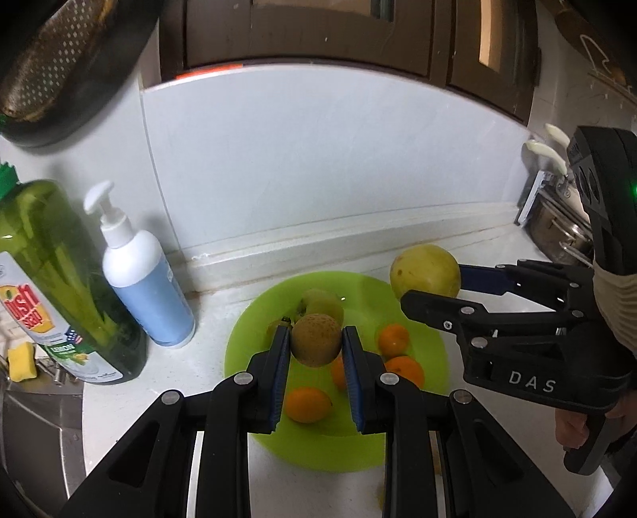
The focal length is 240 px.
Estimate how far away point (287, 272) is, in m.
0.323
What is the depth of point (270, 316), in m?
0.256
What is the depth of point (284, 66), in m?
0.167
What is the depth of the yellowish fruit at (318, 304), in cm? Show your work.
True span ~ 4.3 cm
Edges: (300, 301), (343, 310)
Span in pixels = sqrt((343 - 300)**2 + (310 - 301)**2) = 44 px
Distance from the camera = focal length * true span / span in pixels = 240 * 4.3 / 44 = 23.5 cm
